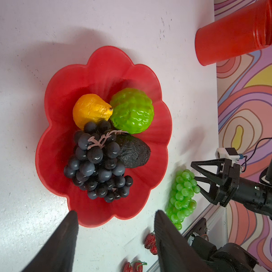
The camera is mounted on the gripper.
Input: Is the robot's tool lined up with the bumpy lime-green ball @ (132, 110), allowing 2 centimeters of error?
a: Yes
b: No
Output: b
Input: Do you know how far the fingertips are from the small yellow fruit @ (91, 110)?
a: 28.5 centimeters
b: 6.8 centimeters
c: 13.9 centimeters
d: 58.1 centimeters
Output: c
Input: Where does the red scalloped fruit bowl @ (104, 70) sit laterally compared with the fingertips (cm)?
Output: 1.5 centimeters to the left
